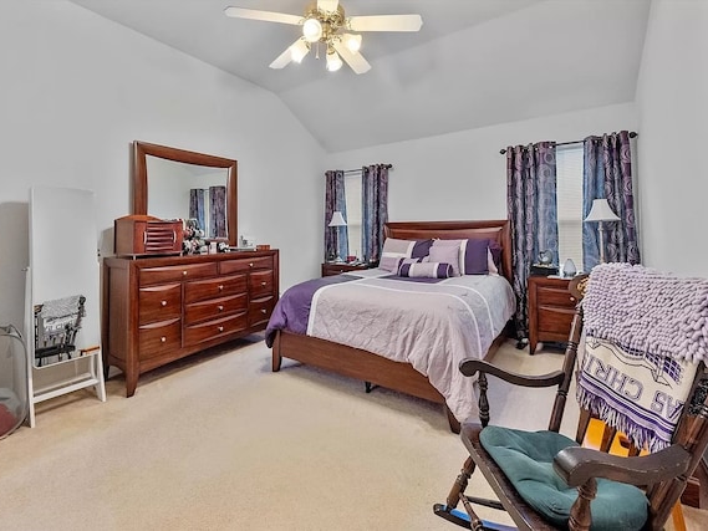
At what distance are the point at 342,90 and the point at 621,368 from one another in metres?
3.98

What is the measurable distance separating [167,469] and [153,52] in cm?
344

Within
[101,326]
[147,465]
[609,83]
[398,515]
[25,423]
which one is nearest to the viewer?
[398,515]

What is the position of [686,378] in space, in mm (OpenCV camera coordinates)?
(944, 323, 1029)

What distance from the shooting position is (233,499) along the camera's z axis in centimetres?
156

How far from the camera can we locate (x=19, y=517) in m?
1.42

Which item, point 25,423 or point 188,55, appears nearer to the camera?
point 25,423

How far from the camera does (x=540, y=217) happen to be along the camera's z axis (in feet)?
12.5

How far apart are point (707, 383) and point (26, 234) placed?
3.70 m

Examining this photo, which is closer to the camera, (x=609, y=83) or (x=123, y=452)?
(x=123, y=452)

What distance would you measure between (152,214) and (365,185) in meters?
2.80

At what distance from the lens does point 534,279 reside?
138 inches

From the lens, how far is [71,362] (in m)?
2.64

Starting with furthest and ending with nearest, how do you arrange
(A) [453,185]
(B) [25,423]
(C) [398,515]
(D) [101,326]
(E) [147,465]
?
(A) [453,185] → (D) [101,326] → (B) [25,423] → (E) [147,465] → (C) [398,515]

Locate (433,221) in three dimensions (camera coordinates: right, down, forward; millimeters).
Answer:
(1015, -560, 4509)

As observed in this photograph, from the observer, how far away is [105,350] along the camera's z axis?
279cm

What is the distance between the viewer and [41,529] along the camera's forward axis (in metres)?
1.37

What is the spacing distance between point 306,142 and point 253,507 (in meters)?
4.57

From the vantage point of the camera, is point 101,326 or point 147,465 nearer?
point 147,465

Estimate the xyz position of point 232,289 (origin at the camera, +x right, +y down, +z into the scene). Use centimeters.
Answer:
(-119, 23, 333)

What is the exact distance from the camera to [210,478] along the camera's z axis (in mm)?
1688

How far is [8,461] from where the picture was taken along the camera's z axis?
5.81 ft

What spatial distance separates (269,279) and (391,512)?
8.80 ft
